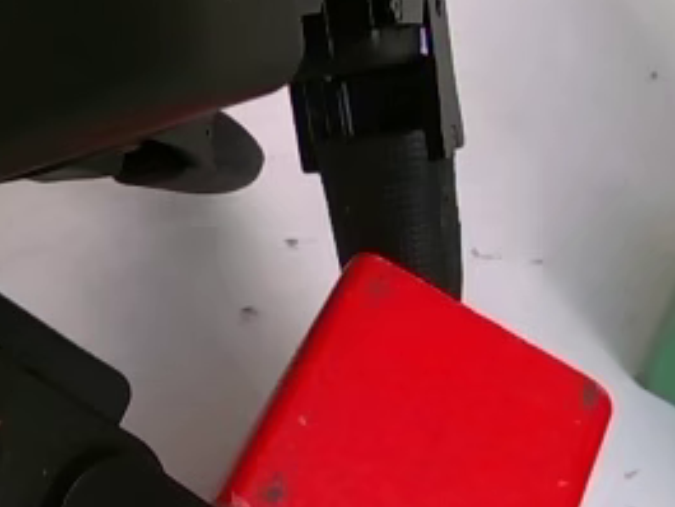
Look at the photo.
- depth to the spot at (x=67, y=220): 234 millimeters.
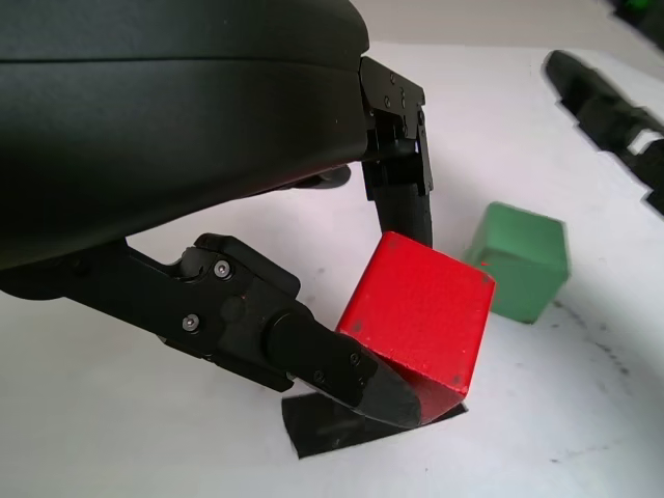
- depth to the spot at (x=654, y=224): 342 millimeters.
